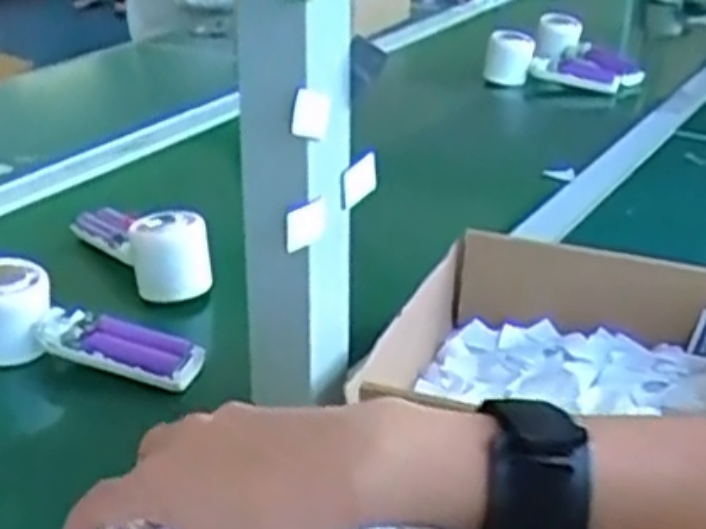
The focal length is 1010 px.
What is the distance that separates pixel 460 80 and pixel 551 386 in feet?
2.72

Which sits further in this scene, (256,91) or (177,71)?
(177,71)

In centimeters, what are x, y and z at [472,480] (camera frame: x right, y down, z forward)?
(4.1, 7.4, 34.6)

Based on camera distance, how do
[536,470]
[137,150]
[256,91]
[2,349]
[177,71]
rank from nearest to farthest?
[536,470] < [256,91] < [2,349] < [137,150] < [177,71]

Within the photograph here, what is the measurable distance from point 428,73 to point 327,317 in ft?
3.13

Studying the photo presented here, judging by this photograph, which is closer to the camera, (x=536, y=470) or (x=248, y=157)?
(x=536, y=470)

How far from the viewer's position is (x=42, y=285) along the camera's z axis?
0.67 metres

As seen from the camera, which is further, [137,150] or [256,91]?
[137,150]

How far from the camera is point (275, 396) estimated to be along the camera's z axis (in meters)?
0.55

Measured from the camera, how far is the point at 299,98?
0.46 m

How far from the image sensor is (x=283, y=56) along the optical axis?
17.81 inches

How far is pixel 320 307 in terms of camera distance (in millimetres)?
521

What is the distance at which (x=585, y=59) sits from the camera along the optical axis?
4.334ft

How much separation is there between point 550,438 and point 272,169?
21.5 cm

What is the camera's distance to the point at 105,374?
0.67 m

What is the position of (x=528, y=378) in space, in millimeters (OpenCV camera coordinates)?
(104, 68, 604)

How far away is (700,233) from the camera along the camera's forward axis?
3.815 ft

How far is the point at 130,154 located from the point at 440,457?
2.076ft

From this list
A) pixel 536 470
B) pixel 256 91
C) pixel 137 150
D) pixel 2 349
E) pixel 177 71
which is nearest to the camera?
pixel 536 470

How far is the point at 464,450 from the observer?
34.8 centimetres

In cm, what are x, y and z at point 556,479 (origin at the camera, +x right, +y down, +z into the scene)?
(6.9, 7.2, 34.3)

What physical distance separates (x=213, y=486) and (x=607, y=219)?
85.5 cm

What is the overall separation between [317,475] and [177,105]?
127.7 cm
